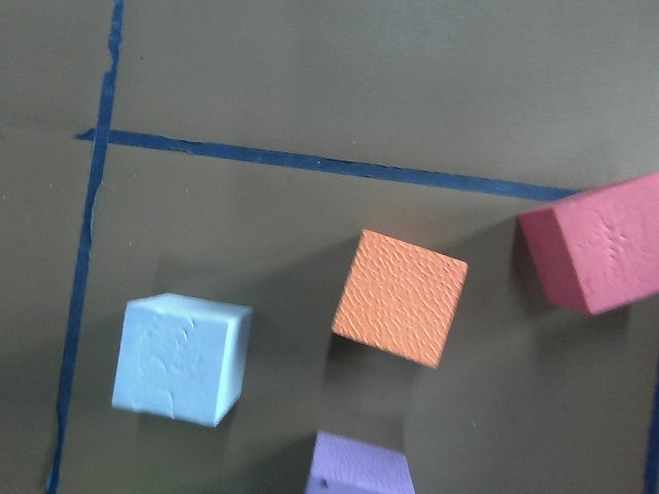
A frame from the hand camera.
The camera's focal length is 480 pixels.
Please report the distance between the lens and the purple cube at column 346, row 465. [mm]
278 millimetres.

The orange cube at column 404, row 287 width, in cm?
Maybe 6.0 centimetres.

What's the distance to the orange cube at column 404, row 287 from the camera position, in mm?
Around 260 millimetres.

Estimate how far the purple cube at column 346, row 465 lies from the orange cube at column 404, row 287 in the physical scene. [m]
Estimated: 0.112 metres.

